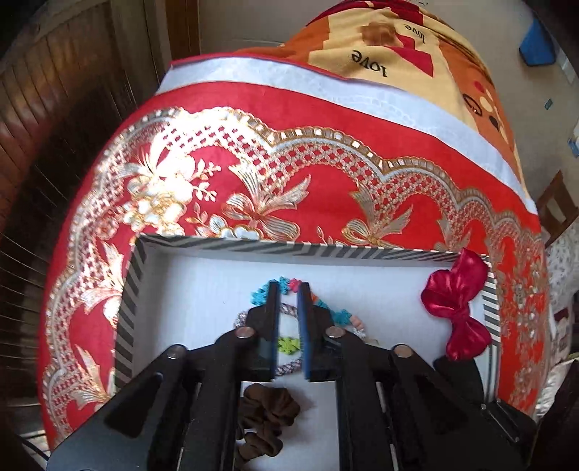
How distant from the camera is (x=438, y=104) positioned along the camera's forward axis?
0.20 metres

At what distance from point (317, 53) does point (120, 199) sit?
269mm

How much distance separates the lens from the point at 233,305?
153 millimetres

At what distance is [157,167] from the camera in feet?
0.61

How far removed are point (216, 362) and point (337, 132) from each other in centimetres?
20.9

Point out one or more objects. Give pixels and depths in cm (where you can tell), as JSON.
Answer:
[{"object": "colourful bead bracelet", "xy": [342, 315]}, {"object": "red satin bow", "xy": [456, 304], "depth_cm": 15.1}, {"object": "brown scrunchie", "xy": [266, 409], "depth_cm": 11.2}, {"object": "wooden door", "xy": [54, 109]}, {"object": "silver bracelet", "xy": [290, 366]}, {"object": "striped-rim white tray", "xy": [290, 250], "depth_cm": 15.0}]

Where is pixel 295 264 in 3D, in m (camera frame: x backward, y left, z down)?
(-0.169, -0.006, 0.021)

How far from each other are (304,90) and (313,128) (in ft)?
0.16

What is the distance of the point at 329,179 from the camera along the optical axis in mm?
190

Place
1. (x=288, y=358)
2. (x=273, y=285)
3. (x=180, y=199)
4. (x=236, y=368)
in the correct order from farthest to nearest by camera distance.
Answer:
1. (x=180, y=199)
2. (x=288, y=358)
3. (x=273, y=285)
4. (x=236, y=368)

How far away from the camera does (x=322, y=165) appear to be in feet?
0.63

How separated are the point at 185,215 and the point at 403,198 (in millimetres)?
203

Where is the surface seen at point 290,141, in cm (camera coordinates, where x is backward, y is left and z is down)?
(-19.1, -0.4, -8.8)

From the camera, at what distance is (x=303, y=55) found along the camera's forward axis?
197 millimetres

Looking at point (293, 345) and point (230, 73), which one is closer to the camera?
point (293, 345)

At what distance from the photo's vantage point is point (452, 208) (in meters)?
0.20

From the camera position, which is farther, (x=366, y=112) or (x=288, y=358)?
(x=366, y=112)

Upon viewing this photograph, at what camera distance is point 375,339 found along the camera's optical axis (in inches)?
6.13
